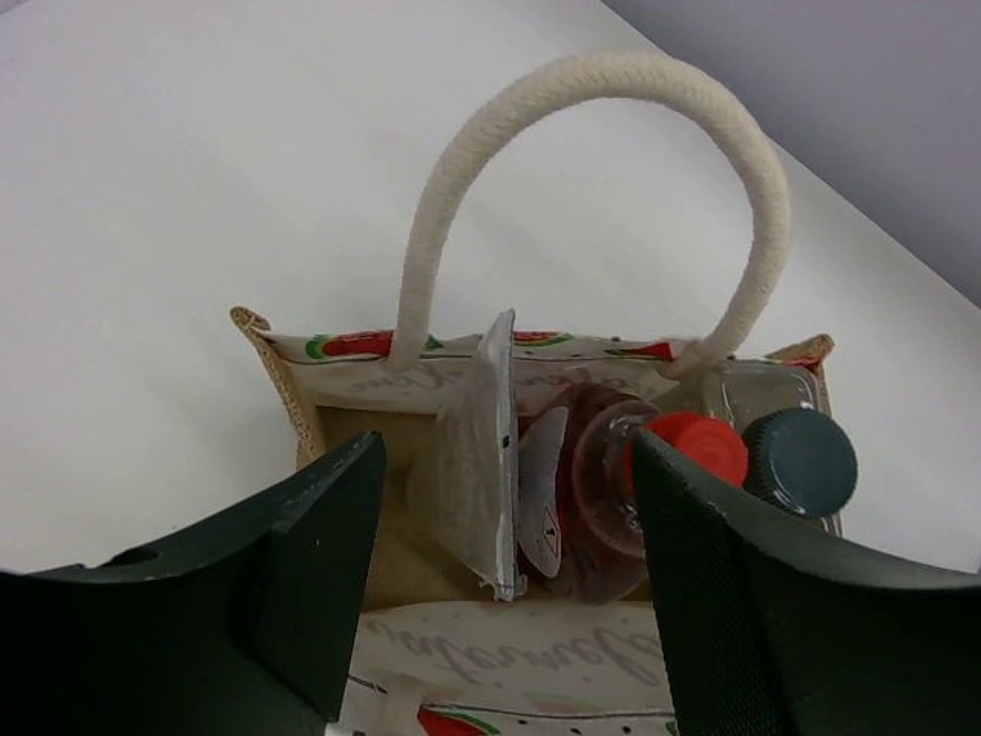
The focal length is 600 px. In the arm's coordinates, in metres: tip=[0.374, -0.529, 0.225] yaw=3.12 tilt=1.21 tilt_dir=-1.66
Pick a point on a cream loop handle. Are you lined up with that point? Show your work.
Cream loop handle: pixel (652, 77)
Spot straight below the gripper: (497, 452)
Error right in the picture ≈ 0.024 m
Error up in the picture ≈ 0.071 m
Picture right, in the arm's axes = (cos(yaw), sin(yaw)) = (cos(3.12), sin(3.12)) = (-1.000, 0.022)
Picture up, in the arm's axes = (-sin(yaw), cos(yaw)) = (-0.022, -1.000)
Move = error right * picture right + error up * picture up = 0.024 * (-1.000, 0.022) + 0.071 * (-0.022, -1.000) = (-0.026, -0.070) m
Goal = tip + move = (0.374, -0.529) + (-0.026, -0.070) = (0.348, -0.599) m
Distance to move = sqrt((-0.026)^2 + (-0.070)^2) = 0.075 m
Lined up (within 0.02 m)? 0.075 >= 0.02, so no
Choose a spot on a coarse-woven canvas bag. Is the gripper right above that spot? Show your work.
Coarse-woven canvas bag: pixel (598, 644)
Spot straight below the gripper: (497, 452)
Error right in the picture ≈ 0.064 m
Error up in the picture ≈ -0.060 m
Picture right, in the arm's axes = (cos(yaw), sin(yaw)) = (cos(3.12), sin(3.12)) = (-1.000, 0.022)
Picture up, in the arm's axes = (-sin(yaw), cos(yaw)) = (-0.022, -1.000)
Move = error right * picture right + error up * picture up = 0.064 * (-1.000, 0.022) + (-0.060) * (-0.022, -1.000) = (-0.063, 0.061) m
Goal = tip + move = (0.374, -0.529) + (-0.063, 0.061) = (0.311, -0.468) m
Distance to move = sqrt((-0.063)^2 + 0.061^2) = 0.088 m
Lined up (within 0.02 m)? 0.088 >= 0.02, so no
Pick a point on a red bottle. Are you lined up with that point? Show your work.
Red bottle: pixel (601, 563)
Spot straight below the gripper: (497, 452)
Error right in the picture ≈ 0.045 m
Error up in the picture ≈ -0.026 m
Picture right, in the arm's axes = (cos(yaw), sin(yaw)) = (cos(3.12), sin(3.12)) = (-1.000, 0.022)
Picture up, in the arm's axes = (-sin(yaw), cos(yaw)) = (-0.022, -1.000)
Move = error right * picture right + error up * picture up = 0.045 * (-1.000, 0.022) + (-0.026) * (-0.022, -1.000) = (-0.044, 0.027) m
Goal = tip + move = (0.374, -0.529) + (-0.044, 0.027) = (0.330, -0.502) m
Distance to move = sqrt((-0.044)^2 + 0.027^2) = 0.052 m
Lined up (within 0.02 m)? 0.052 >= 0.02, so no
